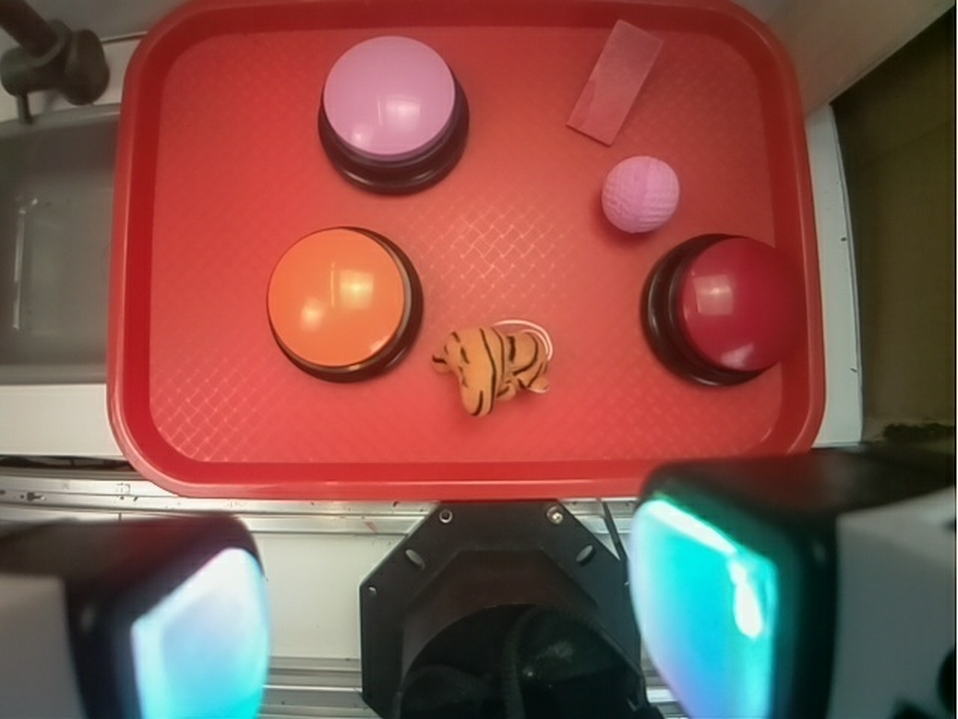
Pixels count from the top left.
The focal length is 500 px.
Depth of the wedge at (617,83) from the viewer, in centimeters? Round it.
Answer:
Around 28 cm.
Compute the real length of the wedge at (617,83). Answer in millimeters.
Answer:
Around 66 mm.
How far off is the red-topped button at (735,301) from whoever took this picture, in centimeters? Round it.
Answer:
Around 26 cm.
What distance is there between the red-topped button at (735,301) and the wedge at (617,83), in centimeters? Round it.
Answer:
Around 14 cm.
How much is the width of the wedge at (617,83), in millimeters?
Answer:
Around 30 mm.
